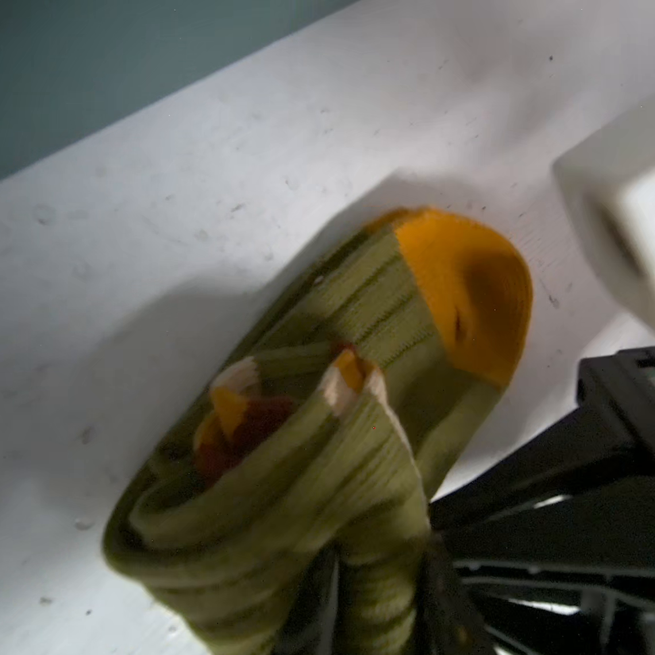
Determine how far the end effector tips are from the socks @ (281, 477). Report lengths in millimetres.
33 millimeters
